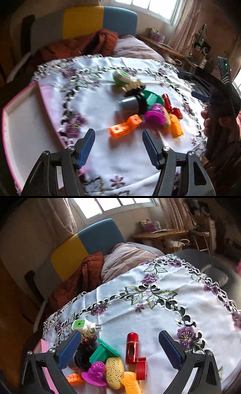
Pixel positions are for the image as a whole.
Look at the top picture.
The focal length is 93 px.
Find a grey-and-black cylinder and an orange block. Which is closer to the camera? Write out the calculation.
Grey-and-black cylinder: at (132, 103), depth ≈ 20.6 cm
Orange block: at (125, 128), depth ≈ 18.4 cm
Compare the depths: 18.4 < 20.6
Closer: orange block
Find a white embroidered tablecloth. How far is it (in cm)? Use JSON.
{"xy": [98, 108], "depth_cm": 22.9}
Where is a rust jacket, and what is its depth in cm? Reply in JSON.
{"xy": [84, 43], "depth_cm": 51.0}
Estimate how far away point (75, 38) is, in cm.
57.3
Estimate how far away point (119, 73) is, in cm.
25.9
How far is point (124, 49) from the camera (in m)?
0.563
